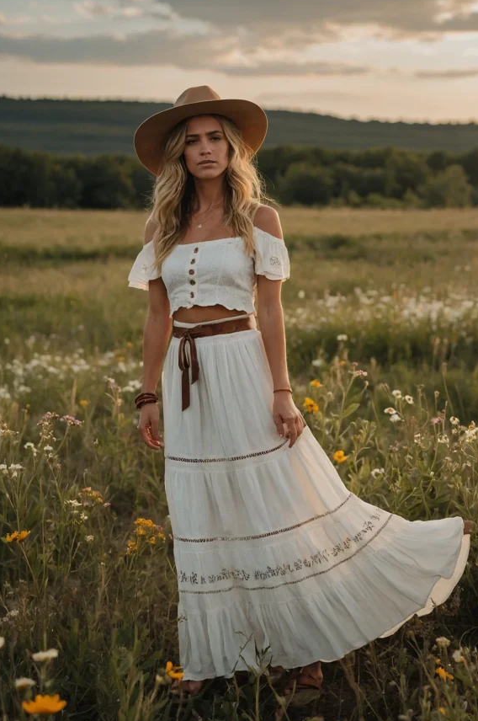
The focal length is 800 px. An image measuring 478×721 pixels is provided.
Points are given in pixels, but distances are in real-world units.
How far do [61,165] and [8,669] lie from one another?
46.8 m

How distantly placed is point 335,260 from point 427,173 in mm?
53433

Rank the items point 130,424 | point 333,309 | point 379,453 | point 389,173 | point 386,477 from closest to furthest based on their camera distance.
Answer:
point 386,477 → point 379,453 → point 130,424 → point 333,309 → point 389,173

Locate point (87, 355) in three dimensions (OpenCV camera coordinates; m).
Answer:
(-1.73, -0.06, 9.14)

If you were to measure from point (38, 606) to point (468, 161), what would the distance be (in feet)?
240

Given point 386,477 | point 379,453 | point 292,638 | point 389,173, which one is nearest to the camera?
point 292,638

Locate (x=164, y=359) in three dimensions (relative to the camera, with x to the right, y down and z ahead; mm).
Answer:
(-356, -6, 3813)

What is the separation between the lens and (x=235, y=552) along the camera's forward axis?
345 centimetres

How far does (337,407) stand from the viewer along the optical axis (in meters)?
5.65

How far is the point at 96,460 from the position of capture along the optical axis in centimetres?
509

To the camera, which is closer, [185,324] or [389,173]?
[185,324]

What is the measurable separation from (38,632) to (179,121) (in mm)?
2373

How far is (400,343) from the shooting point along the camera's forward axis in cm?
839

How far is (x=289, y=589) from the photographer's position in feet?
11.2

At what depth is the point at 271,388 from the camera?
139 inches

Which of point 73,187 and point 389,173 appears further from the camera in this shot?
point 389,173

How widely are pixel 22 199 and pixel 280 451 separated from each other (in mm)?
41881

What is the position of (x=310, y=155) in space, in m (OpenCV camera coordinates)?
(6.02, -17.13, 66.21)

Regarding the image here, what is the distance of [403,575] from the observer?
3.40m

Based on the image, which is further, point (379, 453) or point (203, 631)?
point (379, 453)

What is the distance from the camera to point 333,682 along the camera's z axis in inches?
138

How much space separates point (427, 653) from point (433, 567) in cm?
42

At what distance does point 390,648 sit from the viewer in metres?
3.45
